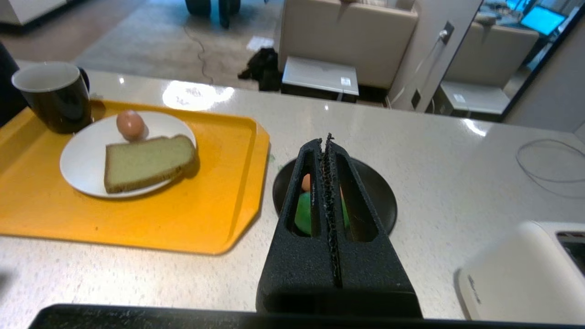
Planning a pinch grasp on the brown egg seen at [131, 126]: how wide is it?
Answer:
approximately 4 centimetres
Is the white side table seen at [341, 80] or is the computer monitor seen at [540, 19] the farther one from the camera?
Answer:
the computer monitor
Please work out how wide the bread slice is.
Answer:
approximately 13 centimetres
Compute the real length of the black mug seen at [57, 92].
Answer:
approximately 12 centimetres
